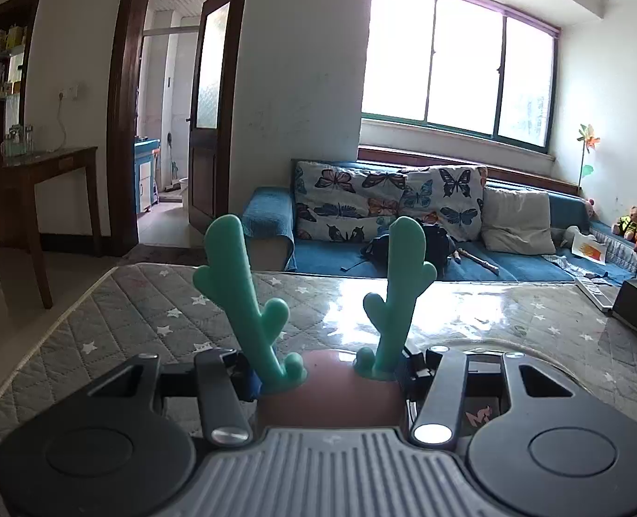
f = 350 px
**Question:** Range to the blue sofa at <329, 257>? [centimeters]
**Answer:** 170.7

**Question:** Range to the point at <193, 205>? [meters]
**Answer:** 2.981

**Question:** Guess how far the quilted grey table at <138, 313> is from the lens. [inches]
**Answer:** 19.7

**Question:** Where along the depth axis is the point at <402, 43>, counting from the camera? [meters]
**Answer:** 2.504

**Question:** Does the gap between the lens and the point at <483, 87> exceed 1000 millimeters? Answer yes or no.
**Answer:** Yes

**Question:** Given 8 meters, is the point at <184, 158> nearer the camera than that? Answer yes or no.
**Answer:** Yes

